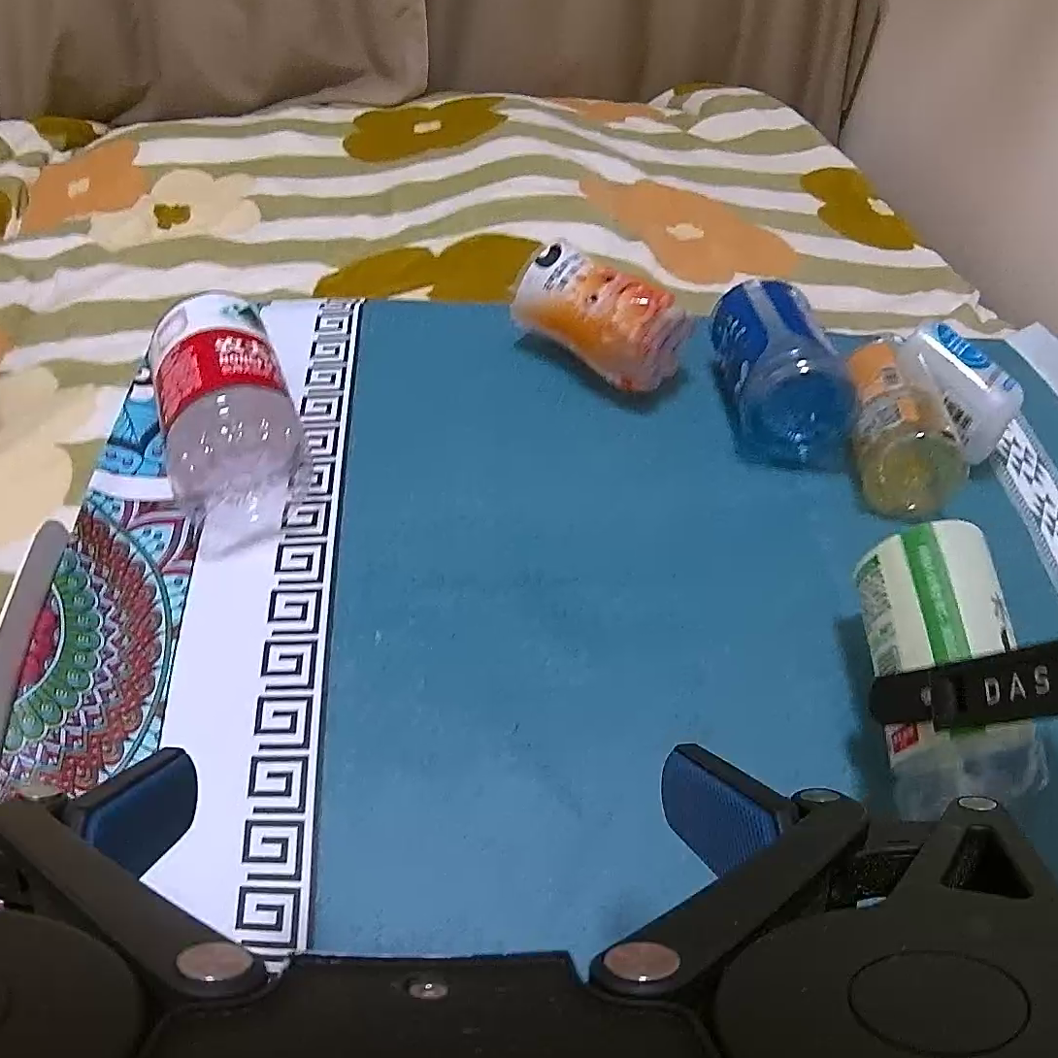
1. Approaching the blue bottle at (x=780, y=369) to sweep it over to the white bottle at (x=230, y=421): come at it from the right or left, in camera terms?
right
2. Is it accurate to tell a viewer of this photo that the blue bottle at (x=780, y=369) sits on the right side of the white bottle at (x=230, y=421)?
yes
